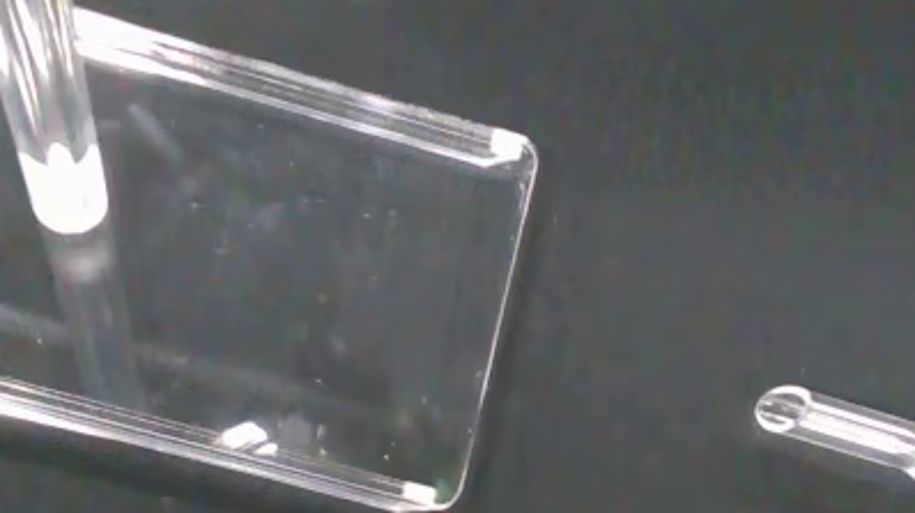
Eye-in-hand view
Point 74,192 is 2 centimeters above the tabletop.
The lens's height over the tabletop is 30 centimeters.
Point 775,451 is 0 centimeters above the tabletop.
